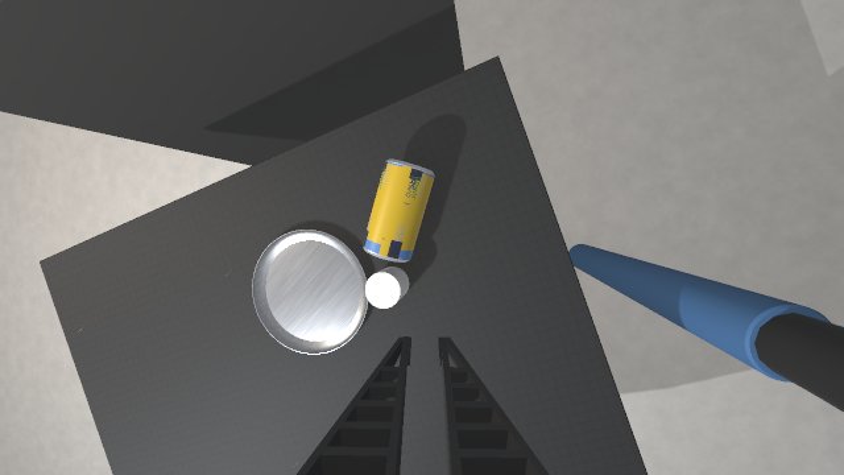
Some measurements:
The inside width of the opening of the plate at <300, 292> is 7.2 inches.
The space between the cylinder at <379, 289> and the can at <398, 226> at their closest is 0.7 inches.
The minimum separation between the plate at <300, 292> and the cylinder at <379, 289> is 0.4 inches.
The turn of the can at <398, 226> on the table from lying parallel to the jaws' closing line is 74°.
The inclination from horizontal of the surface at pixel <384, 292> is 0°.
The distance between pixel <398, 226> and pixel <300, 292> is 8.2 inches.
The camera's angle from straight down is 11°.
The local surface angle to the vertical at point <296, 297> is 90°.
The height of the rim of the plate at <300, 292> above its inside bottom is 0.4 inches.
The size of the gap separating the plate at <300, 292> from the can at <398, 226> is 1.1 inches.
